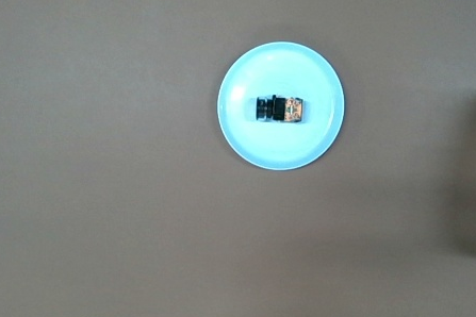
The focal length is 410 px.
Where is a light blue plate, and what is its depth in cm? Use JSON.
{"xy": [286, 69], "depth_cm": 60.6}
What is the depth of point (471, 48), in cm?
59.8
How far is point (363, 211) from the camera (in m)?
0.64
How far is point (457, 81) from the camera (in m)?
0.61
